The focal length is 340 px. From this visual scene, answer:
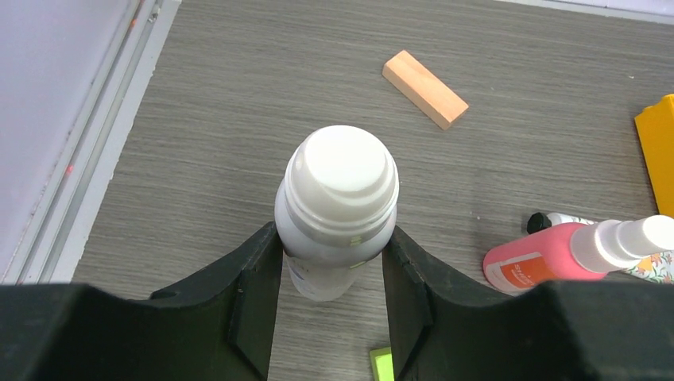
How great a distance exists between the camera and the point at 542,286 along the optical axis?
0.034m

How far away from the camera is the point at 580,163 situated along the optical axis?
0.279m

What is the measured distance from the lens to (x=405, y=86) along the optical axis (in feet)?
0.939

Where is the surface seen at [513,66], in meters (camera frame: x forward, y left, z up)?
(0.310, -0.160, 0.115)

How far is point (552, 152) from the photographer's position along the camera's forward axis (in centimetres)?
28.1

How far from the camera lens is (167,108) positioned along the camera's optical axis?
11.09 inches

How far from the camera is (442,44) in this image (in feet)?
1.034

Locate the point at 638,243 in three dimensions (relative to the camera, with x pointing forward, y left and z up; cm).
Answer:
(13.5, -12.0, -2.0)

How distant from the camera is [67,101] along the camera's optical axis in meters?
0.310

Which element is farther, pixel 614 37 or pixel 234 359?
pixel 614 37

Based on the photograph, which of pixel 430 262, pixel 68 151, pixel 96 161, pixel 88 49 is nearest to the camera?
pixel 430 262

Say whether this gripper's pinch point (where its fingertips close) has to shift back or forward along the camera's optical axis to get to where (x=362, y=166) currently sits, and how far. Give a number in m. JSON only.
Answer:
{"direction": "back", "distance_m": 0.051}

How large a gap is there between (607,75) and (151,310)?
1.320 ft

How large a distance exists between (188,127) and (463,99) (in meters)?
0.232

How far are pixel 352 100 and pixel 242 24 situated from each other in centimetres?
12.9

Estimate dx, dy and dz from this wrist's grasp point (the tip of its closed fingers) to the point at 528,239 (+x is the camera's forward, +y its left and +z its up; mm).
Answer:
(50, -115, -9)

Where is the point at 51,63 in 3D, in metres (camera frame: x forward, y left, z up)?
(0.287, 0.241, 0.109)

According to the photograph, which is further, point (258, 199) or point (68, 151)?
point (68, 151)

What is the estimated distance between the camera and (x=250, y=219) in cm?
25.3

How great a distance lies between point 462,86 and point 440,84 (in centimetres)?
3.1

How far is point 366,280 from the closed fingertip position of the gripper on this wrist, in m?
0.103

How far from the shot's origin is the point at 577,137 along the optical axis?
287 mm

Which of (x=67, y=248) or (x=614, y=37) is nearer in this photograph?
(x=67, y=248)

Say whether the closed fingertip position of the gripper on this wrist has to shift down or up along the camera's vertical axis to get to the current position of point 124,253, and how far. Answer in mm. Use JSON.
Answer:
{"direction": "down", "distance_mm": 25}

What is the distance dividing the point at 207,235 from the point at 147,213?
0.049 metres

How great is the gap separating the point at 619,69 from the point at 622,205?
5.37 inches

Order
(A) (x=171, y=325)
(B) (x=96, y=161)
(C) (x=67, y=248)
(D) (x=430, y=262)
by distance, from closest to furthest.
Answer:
(A) (x=171, y=325), (D) (x=430, y=262), (C) (x=67, y=248), (B) (x=96, y=161)
